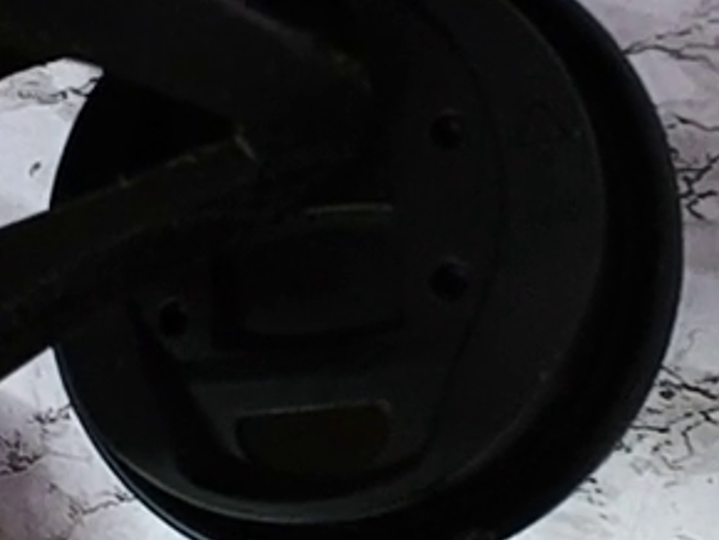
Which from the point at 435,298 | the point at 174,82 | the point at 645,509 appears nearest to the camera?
the point at 174,82

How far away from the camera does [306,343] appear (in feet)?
0.321

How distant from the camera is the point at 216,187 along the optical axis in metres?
0.087

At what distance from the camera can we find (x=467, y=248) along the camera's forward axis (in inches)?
3.67

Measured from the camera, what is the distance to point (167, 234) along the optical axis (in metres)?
0.085

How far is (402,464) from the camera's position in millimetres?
91

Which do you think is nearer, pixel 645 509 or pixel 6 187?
pixel 645 509

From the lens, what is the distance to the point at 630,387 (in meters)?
0.093

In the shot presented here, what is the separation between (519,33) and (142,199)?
1.81 inches

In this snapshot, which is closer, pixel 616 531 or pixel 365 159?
pixel 365 159

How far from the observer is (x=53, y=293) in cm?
7.8

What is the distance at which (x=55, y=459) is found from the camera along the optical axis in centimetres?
24.4

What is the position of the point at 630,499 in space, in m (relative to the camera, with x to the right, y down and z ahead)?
(0.065, 0.056, 0.195)

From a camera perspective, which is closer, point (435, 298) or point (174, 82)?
point (174, 82)

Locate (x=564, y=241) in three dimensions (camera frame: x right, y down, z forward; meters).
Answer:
(0.021, -0.003, 0.088)

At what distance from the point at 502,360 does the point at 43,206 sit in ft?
0.679

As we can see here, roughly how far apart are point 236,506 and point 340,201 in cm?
3.8

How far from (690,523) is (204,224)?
15.4 centimetres

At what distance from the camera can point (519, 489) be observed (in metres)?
0.094

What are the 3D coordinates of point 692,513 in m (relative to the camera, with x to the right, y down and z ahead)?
(0.079, 0.060, 0.190)

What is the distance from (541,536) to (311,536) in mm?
117

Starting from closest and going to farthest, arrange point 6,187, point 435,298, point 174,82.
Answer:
point 174,82 → point 435,298 → point 6,187
